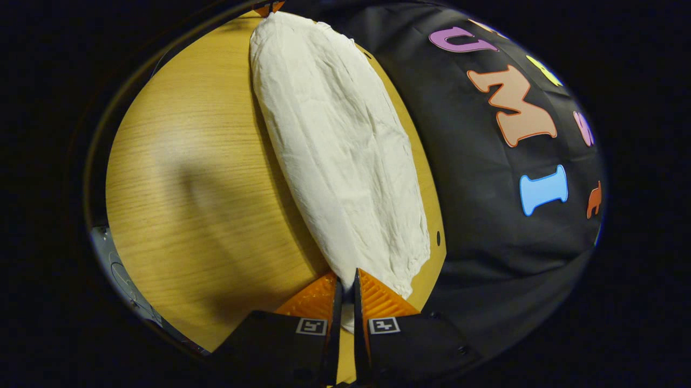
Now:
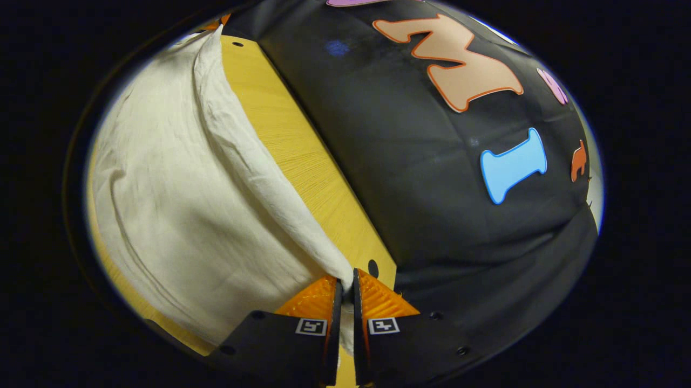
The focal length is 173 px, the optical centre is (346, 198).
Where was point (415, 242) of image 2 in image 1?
[466, 234]
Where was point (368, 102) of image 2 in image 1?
[458, 129]
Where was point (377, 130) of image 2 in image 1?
[460, 149]
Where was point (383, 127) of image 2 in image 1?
[464, 147]
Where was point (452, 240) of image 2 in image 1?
[491, 238]
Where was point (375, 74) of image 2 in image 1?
[464, 111]
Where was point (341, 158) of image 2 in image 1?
[434, 162]
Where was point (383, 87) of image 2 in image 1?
[468, 121]
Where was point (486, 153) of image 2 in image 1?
[524, 177]
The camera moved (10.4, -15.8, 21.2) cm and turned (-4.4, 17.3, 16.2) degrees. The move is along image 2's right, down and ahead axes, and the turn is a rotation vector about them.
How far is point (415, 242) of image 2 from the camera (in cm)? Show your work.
Match in image 1: (466, 234)
Lens distortion: too large to triangulate
Depth: about 50.1 cm
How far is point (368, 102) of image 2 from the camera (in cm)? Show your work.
Match in image 1: (458, 129)
Lens distortion: too large to triangulate
Depth: about 38.8 cm
